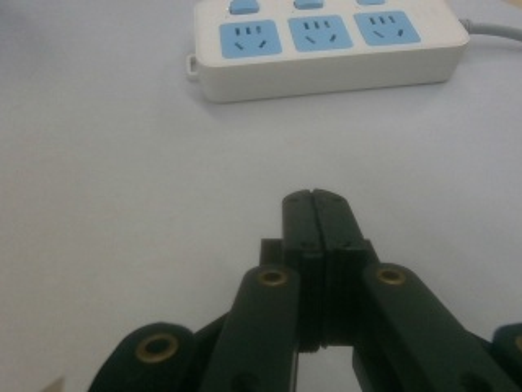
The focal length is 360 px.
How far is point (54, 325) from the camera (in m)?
0.15
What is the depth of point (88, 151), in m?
0.20
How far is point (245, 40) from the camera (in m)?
0.21
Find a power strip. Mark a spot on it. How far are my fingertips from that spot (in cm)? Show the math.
Where the fingertips would meet: pixel (308, 216), depth ≈ 11.2 cm
Power strip: pixel (281, 48), depth ≈ 20.5 cm
Ahead = object depth − fingertip depth = 20.5 − 11.2 = 9.3 cm
Right of the fingertips ≈ -0.8 cm
Down from the fingertips ≈ -9.2 cm
Total distance = √(ahead² + right² + down²) = √(9.3² + (-0.8)² + (-9.2)²) = 13.1 cm
